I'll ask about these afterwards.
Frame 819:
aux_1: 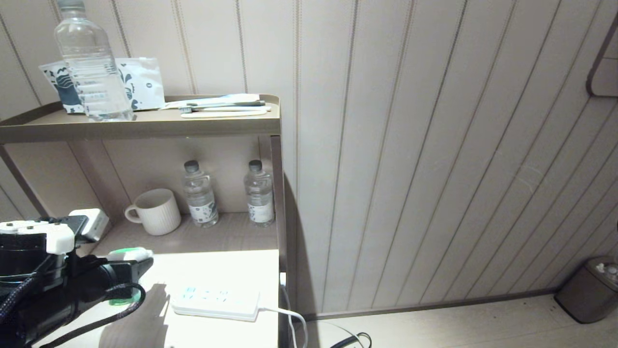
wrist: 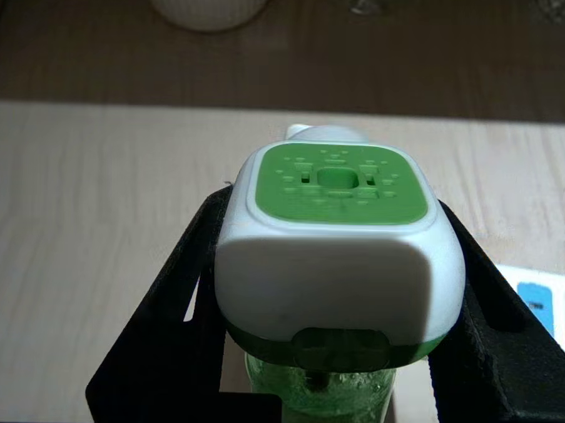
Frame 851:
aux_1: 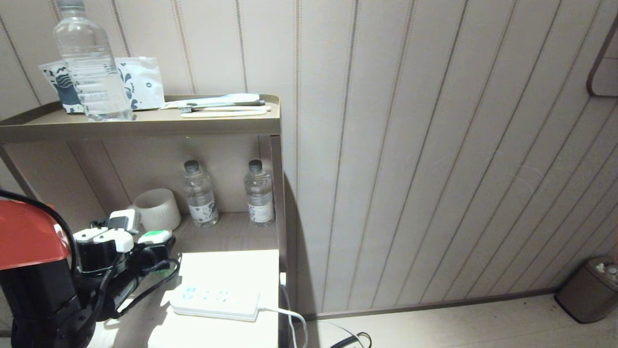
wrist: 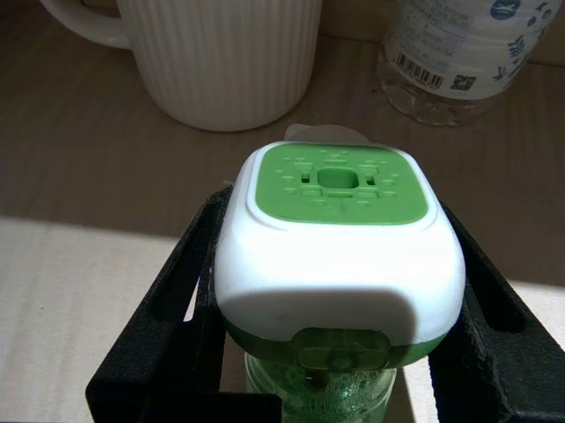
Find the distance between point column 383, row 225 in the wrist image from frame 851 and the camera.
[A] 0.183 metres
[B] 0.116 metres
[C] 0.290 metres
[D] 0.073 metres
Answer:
[D]
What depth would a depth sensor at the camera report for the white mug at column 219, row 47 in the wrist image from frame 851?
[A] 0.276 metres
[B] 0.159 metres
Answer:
[B]
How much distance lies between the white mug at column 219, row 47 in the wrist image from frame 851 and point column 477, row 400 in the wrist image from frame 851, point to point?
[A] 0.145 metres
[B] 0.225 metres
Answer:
[A]
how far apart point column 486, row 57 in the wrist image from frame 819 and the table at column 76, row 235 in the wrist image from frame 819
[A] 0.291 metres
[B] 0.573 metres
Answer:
[A]
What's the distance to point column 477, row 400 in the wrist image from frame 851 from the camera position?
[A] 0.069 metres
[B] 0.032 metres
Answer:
[A]
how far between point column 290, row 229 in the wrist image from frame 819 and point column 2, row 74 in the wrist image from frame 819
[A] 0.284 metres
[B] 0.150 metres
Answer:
[A]
